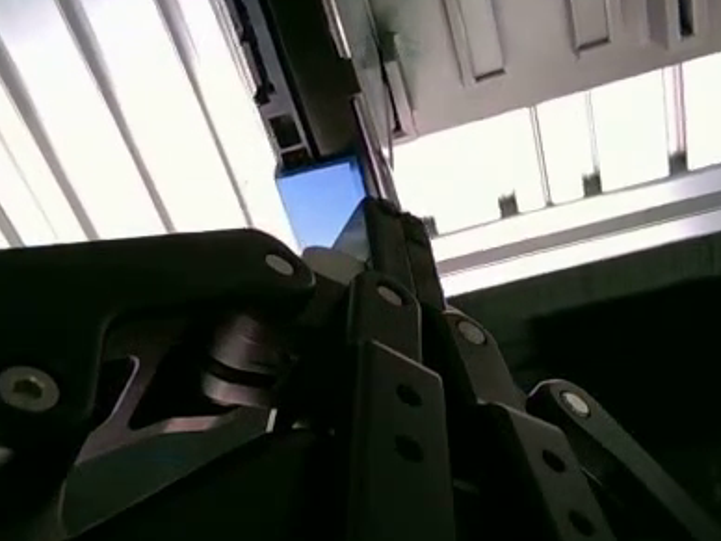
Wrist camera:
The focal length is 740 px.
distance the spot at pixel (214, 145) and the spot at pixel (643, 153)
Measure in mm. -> 198mm
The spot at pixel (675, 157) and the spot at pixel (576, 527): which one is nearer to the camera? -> the spot at pixel (576, 527)
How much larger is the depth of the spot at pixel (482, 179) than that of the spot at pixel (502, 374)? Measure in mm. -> 229mm
